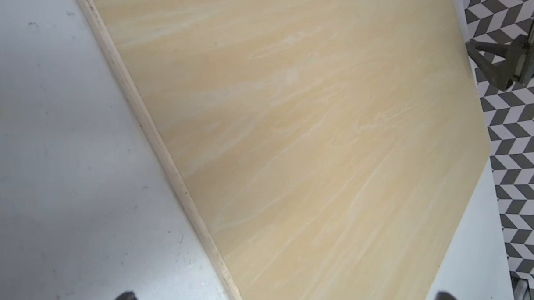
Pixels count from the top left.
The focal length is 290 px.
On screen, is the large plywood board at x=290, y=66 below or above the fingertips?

The large plywood board at x=290, y=66 appears above the fingertips in the 2D image.

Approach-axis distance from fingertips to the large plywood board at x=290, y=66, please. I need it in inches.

5.6 inches along the approach axis.

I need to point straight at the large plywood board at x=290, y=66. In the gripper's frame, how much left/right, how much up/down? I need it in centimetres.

The gripper should go 2.1 centimetres right and 3.0 centimetres up.

